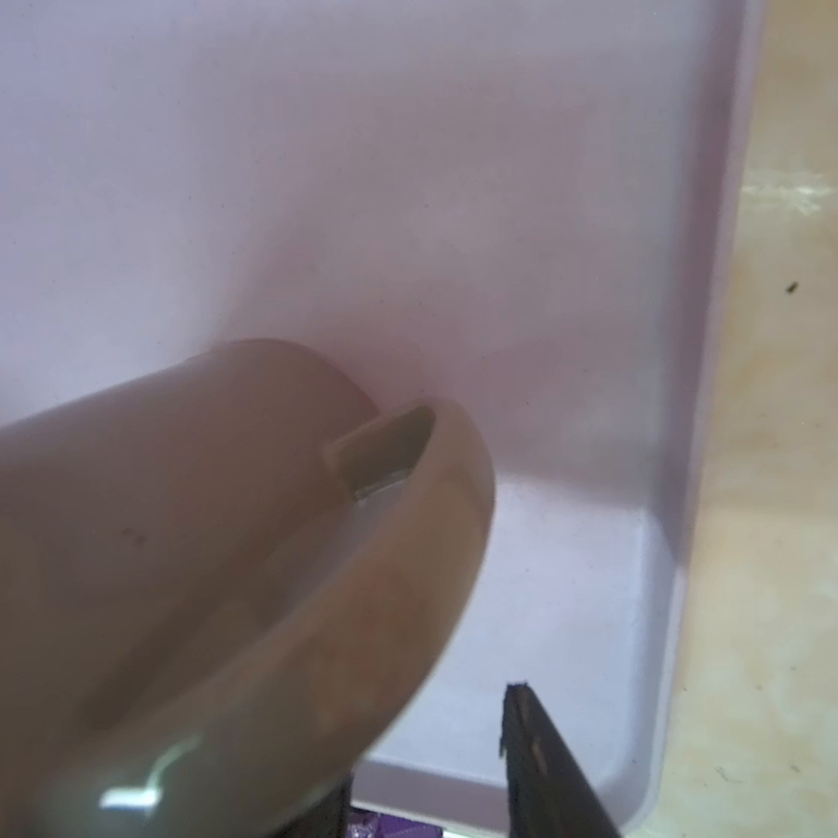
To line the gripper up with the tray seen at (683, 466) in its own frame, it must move 2.7 centimeters up.
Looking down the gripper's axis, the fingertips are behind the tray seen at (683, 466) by 3.9 centimeters.
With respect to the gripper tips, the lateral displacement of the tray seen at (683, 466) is 6.1 centimeters to the right.
